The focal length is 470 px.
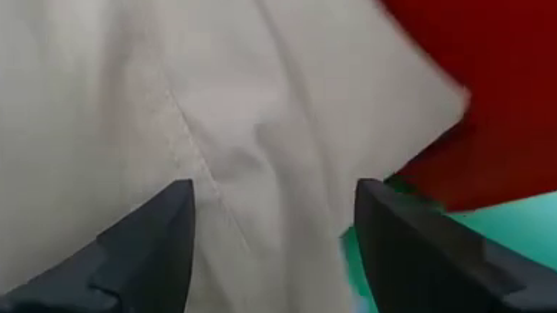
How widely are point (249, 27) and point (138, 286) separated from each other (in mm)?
96

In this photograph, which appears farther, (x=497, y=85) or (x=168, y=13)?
(x=497, y=85)

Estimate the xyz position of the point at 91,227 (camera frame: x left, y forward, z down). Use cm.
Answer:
(4.7, 11.4, 1.8)

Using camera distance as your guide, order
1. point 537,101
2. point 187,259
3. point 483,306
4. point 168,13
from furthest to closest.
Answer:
1. point 537,101
2. point 168,13
3. point 187,259
4. point 483,306

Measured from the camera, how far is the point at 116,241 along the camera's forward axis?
0.073 metres

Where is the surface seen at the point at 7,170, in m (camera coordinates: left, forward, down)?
(0.066, 0.109, 0.003)

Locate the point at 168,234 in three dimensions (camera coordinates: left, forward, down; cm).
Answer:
(1.9, 8.0, 1.3)

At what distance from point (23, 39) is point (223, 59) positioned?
55 mm

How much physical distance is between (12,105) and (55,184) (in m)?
0.023

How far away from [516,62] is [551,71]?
1.3 centimetres

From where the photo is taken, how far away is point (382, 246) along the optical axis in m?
0.097

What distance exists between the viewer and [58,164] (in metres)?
0.114

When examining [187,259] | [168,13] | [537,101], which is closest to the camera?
[187,259]

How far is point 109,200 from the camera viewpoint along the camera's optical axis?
116 mm

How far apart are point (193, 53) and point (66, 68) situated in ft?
0.114

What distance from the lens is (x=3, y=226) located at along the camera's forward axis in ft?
0.349

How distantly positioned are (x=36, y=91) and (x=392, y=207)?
0.092m

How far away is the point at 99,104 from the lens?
0.394 feet

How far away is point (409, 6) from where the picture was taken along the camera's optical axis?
0.665 feet

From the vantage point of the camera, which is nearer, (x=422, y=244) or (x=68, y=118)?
(x=422, y=244)

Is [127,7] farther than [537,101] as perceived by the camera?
No

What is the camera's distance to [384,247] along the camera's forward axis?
96 millimetres

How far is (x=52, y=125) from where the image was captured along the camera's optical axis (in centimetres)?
11.5
